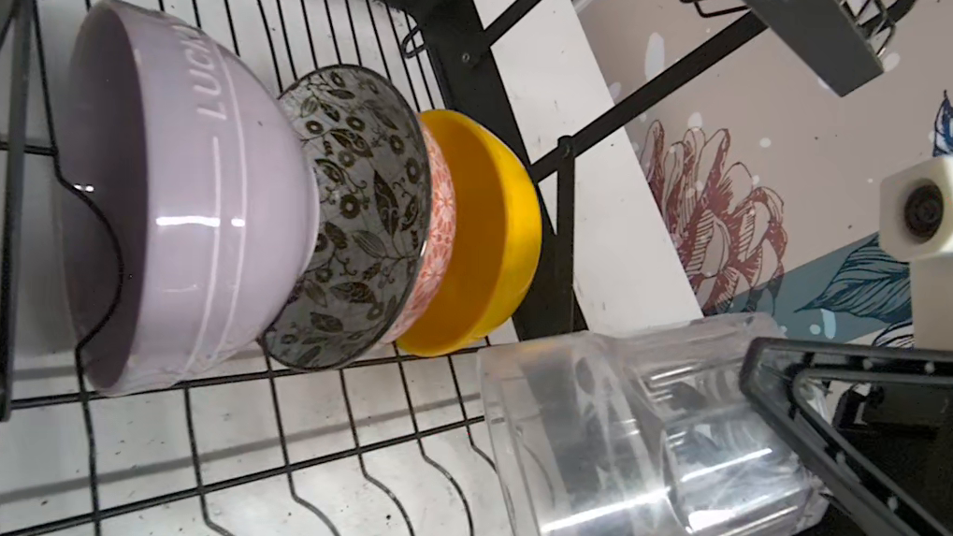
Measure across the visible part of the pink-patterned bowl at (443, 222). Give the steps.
Real size ≈ 6.2 cm
Edge pixels: (410, 326), (444, 159)
Size in pixels = √((444 − 410)² + (326 − 159)²) = 170 px
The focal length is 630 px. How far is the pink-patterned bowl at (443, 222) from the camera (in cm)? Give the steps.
Depth = focal length × real size / size in pixels = 630 × 6.2 / 170 = 23.0 cm
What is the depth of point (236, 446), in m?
0.262
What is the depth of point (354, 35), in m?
0.425
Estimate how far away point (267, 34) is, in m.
0.364
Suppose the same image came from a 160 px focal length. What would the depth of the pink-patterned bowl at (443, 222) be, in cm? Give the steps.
Depth = focal length × real size / size in pixels = 160 × 6.2 / 170 = 5.8 cm
